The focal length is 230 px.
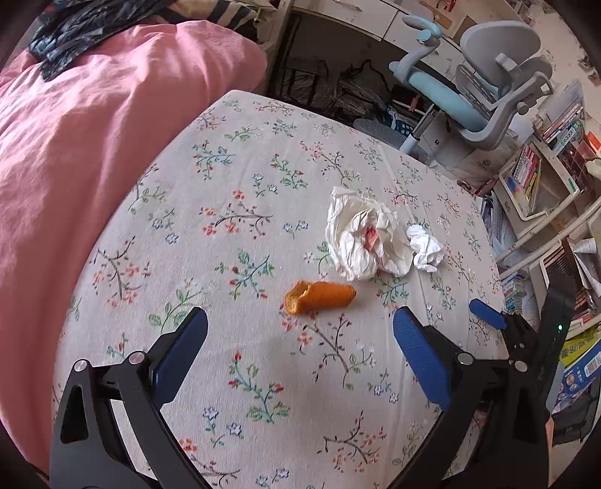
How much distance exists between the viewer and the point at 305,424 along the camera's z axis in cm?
12.1

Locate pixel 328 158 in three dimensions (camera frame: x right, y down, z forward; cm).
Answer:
(3.6, -10.4, 26.6)

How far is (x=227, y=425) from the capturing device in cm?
10.6

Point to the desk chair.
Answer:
[488, 90]

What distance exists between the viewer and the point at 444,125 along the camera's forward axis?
34.15 inches

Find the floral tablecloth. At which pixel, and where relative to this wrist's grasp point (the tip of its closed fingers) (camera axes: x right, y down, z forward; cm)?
[244,376], offset (-3.4, 4.9, -0.3)

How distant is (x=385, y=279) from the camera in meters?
0.203

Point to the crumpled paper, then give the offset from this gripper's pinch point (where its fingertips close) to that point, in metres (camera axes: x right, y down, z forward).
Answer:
(364, 241), offset (0.054, -0.037, 0.052)

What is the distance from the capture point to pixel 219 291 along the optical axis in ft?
0.497

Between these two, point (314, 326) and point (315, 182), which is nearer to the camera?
point (314, 326)

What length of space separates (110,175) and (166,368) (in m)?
0.180

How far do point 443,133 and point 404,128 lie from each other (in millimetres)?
345

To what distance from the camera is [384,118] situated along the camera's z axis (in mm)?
1237

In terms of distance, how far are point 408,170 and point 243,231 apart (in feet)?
0.904

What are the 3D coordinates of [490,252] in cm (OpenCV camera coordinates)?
(32.9, 1.4, 29.7)

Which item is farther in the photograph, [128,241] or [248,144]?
[248,144]

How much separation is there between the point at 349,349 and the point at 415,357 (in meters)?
0.083

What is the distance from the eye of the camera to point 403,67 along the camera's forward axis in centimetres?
51.0

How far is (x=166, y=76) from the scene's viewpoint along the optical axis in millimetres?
208

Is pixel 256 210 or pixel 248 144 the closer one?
pixel 256 210
